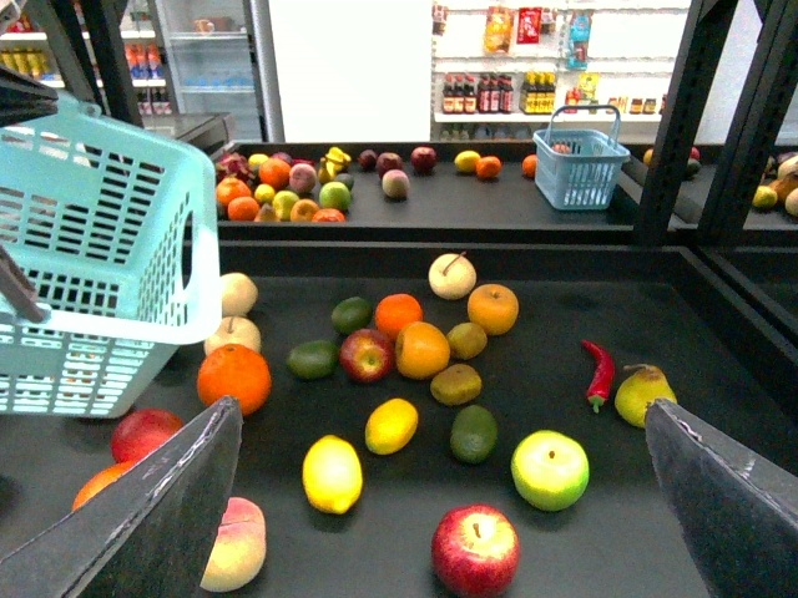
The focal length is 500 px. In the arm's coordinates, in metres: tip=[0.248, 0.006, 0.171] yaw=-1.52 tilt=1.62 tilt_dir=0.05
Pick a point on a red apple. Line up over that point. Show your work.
Red apple: at (476, 550)
Spot straight below the gripper: below the image
Gap right in the image ≈ 0.052 m
Gap up in the image ≈ 0.220 m
Image right, in the arm's axes = (cos(yaw), sin(yaw)) = (cos(-1.52), sin(-1.52)) = (0.051, -0.999)
Image up, in the arm's axes = (-sin(yaw), cos(yaw)) = (0.999, 0.051)
Move = gap right × image right + gap up × image up = 0.052 × (0.051, -0.999) + 0.220 × (0.999, 0.051) = (0.222, -0.041) m
Goal = tip + move = (0.248, 0.006) + (0.222, -0.041) = (0.470, -0.035) m
Distance to move = √(0.222² + (-0.041)²) = 0.226 m
Lined up before the move (within 0.02 m)? 0.226 ≥ 0.02, so no
